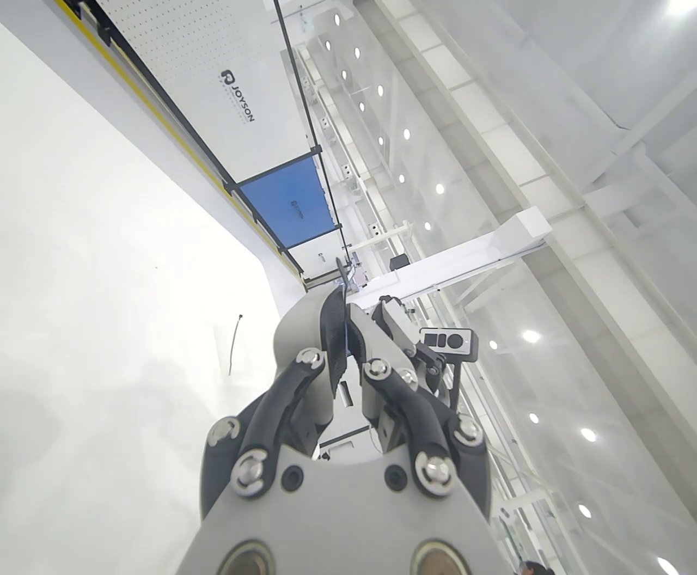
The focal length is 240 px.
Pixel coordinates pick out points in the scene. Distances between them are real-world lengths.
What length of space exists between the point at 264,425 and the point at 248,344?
0.470m

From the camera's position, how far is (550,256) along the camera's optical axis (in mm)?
2643

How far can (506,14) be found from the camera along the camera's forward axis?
2454 mm

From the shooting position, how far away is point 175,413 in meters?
0.271

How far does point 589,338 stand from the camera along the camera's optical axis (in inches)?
100.26

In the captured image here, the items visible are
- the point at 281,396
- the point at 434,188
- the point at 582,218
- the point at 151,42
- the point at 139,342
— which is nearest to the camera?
the point at 281,396

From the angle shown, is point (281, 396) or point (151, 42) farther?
point (151, 42)

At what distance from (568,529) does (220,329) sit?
599.5 centimetres

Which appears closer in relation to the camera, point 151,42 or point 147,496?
point 147,496

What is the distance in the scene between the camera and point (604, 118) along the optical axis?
6.645 feet

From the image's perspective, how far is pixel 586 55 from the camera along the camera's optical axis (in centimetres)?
200.1

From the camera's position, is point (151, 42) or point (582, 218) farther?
point (582, 218)

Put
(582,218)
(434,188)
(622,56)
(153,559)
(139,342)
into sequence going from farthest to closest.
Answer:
1. (434,188)
2. (582,218)
3. (622,56)
4. (139,342)
5. (153,559)

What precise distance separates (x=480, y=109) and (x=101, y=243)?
3834mm

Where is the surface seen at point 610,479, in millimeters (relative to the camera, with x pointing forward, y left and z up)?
(2820, -3160, -2223)

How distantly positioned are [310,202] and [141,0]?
140.8cm

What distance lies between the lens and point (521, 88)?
2.533m

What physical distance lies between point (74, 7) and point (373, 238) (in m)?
4.149

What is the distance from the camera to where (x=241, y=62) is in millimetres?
1291

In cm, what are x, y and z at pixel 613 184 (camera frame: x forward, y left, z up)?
(212.2, -240.5, 91.0)

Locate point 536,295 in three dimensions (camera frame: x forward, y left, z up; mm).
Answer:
(3004, -2450, -88)

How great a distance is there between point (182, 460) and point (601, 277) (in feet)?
10.426

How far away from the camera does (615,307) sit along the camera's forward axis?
209.3cm
